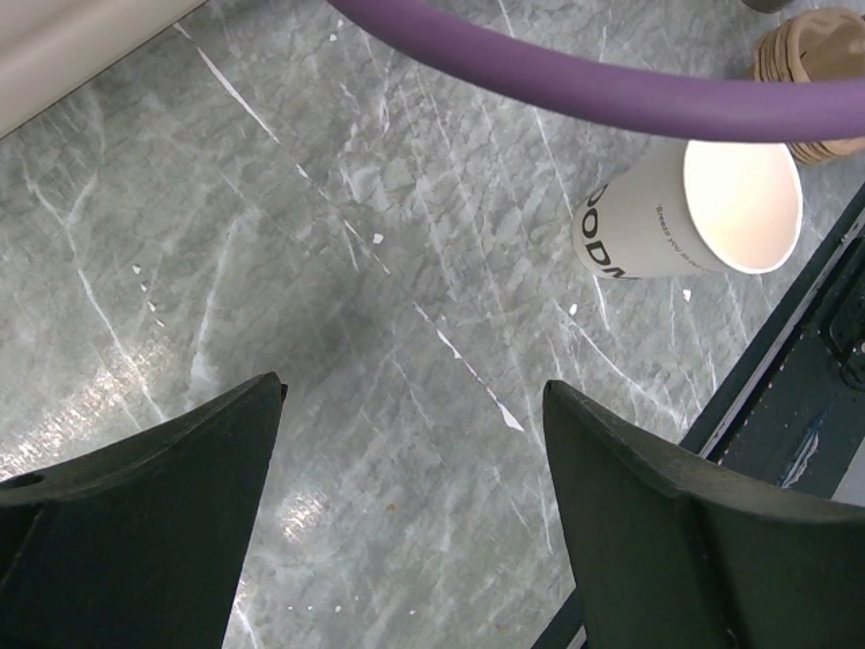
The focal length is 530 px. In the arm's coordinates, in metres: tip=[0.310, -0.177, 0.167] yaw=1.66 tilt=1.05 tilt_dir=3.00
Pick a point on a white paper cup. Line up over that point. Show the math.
White paper cup: at (700, 206)
Going straight down, the gripper lands at: (320, 390)
Offset right in the picture ≈ 0.167 m
Offset up in the picture ≈ 0.092 m
Picture right, in the arm's axes = (cos(yaw), sin(yaw)) = (cos(1.66), sin(1.66)) = (-0.089, 0.996)
Picture up, in the arm's axes = (-sin(yaw), cos(yaw)) = (-0.996, -0.089)
Move = offset right * picture right + offset up * picture up = 0.167 * (-0.089, 0.996) + 0.092 * (-0.996, -0.089) = (-0.106, 0.158) m
Goal = tip + move = (0.310, -0.177) + (-0.106, 0.158) = (0.204, -0.019) m
Length of the move = sqrt((-0.106)^2 + 0.158^2) = 0.190 m
Lined up already (within 0.02 m)? 0.190 >= 0.02, so no
